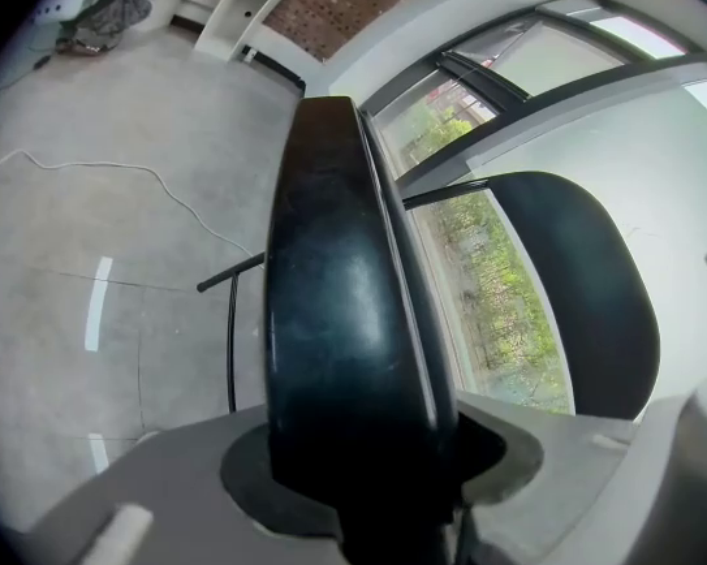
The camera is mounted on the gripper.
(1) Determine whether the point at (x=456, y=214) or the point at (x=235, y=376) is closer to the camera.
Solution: The point at (x=235, y=376) sits closer.
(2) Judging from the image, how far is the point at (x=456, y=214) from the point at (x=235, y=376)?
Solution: About 97.2 cm apart.
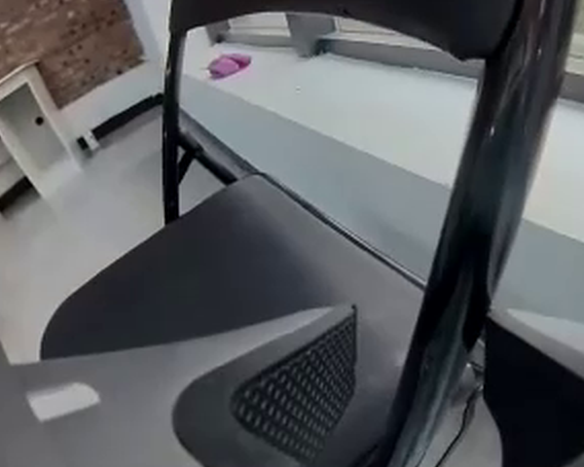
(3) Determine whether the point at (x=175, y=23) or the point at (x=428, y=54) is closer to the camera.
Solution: The point at (x=175, y=23) sits closer.
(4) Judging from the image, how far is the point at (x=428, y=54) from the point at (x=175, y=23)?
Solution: About 47.6 cm apart.
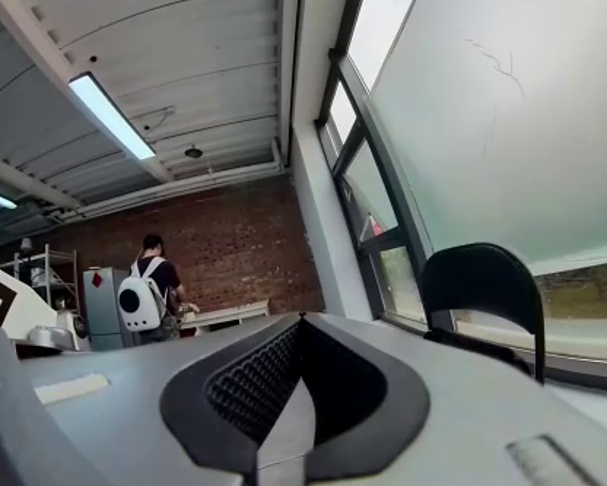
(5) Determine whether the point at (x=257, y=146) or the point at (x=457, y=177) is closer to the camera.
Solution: The point at (x=457, y=177) sits closer.
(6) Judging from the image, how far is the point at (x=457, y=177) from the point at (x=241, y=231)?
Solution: About 274.4 cm apart.
